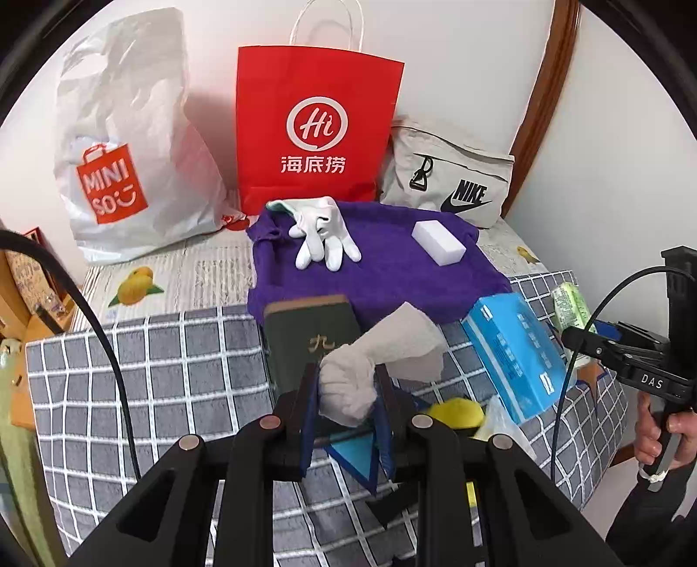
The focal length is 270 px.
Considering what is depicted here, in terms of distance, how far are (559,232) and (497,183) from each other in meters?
0.29

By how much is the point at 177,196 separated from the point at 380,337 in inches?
11.72

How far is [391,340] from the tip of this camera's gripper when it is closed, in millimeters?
29

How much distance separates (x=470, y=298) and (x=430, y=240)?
131mm

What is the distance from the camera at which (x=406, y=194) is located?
430 millimetres

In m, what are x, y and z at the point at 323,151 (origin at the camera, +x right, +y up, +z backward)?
(-0.029, 0.221, -0.345)

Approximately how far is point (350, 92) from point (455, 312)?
1.067 feet

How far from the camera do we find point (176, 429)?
190 mm

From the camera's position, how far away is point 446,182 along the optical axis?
42.1cm

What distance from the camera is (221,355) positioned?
9.45 inches

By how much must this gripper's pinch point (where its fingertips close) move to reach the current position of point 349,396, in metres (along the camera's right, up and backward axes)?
(0.003, -0.003, 0.026)

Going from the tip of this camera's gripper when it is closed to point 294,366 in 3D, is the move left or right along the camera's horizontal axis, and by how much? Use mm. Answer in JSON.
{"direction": "left", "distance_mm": 37}

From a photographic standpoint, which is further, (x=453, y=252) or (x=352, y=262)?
(x=453, y=252)

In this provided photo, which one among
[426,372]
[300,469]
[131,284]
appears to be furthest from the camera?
[131,284]

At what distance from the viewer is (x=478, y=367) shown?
0.964ft

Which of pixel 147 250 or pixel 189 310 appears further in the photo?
pixel 147 250

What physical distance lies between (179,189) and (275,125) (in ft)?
0.50

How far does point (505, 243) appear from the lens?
520 millimetres

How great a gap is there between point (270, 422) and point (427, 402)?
0.729 feet

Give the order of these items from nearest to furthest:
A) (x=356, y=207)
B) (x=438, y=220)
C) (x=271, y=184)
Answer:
(x=271, y=184), (x=356, y=207), (x=438, y=220)

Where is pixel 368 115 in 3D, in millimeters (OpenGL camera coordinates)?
(36, 268, -313)

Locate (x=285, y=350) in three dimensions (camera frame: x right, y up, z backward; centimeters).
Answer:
(-4.5, -3.7, -20.1)

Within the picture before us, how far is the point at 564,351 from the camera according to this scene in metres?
0.34

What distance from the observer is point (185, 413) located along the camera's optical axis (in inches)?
7.89

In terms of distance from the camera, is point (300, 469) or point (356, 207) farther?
point (356, 207)

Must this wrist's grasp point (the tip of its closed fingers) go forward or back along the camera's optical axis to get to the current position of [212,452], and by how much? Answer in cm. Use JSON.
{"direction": "back", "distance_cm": 6.7}

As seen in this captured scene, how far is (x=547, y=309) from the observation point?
15.26 inches
